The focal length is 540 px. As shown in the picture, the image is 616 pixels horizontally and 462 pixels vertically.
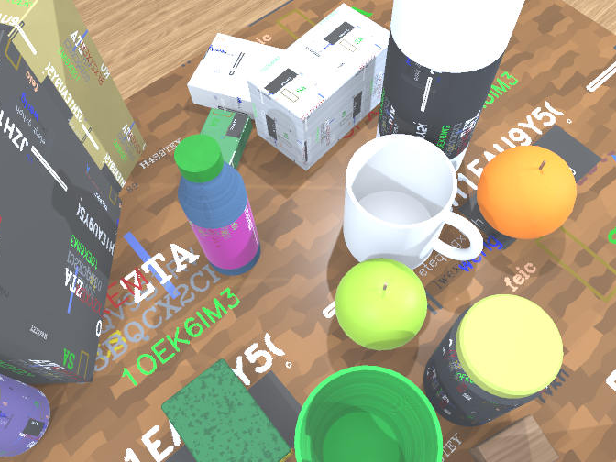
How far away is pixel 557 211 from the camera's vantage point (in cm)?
43.0

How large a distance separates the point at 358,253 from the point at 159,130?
24.7 centimetres

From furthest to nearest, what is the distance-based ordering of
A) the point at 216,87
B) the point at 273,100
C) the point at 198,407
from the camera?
the point at 216,87 → the point at 273,100 → the point at 198,407

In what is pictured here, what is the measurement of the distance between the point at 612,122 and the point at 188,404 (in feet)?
1.610

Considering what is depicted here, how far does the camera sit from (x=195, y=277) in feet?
1.577

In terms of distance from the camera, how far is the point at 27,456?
41.9cm

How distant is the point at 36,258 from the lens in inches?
14.25

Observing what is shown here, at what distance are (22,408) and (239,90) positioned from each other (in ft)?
1.091

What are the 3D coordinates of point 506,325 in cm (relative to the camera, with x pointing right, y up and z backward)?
(12.0, -5.7, -31.9)

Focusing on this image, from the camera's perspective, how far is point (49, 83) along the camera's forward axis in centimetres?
39.2

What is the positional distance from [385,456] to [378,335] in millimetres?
94

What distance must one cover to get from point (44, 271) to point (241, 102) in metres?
0.254

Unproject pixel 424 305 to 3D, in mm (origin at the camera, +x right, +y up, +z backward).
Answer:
(90, -58, -410)

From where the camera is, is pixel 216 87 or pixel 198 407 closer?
pixel 198 407

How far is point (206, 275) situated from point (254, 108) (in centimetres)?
16.3

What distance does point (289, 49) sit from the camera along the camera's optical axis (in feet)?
1.618

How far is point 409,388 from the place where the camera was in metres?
0.345

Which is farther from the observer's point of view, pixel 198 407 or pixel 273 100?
pixel 273 100

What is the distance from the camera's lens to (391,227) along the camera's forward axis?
1.307ft

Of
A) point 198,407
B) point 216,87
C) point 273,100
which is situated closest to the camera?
point 198,407

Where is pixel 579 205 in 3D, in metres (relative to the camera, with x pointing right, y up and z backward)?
(0.259, 0.024, -0.500)

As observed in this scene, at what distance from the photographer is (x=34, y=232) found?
361mm
